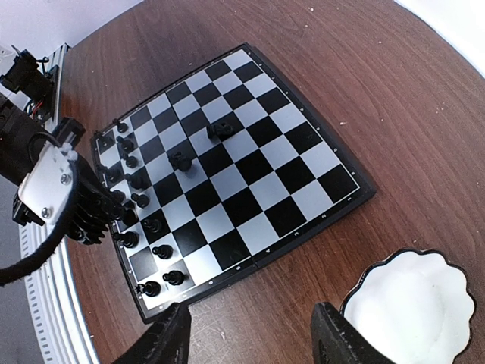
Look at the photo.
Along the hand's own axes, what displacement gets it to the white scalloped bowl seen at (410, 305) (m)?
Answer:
It's 0.160 m to the right, 0.105 m down and 0.070 m forward in the gripper's frame.
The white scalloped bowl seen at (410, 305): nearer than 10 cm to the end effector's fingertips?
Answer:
No
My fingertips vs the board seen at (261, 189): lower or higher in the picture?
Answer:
The fingertips are lower in the picture.
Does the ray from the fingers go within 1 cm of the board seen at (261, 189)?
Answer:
No
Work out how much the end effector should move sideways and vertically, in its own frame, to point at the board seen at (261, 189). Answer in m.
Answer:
The in-plane displacement from the gripper axis to the board seen at (261, 189) amounts to 0.013 m to the right and 0.027 m down.
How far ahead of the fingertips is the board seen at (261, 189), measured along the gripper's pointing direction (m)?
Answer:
Around 0.174 m to go.
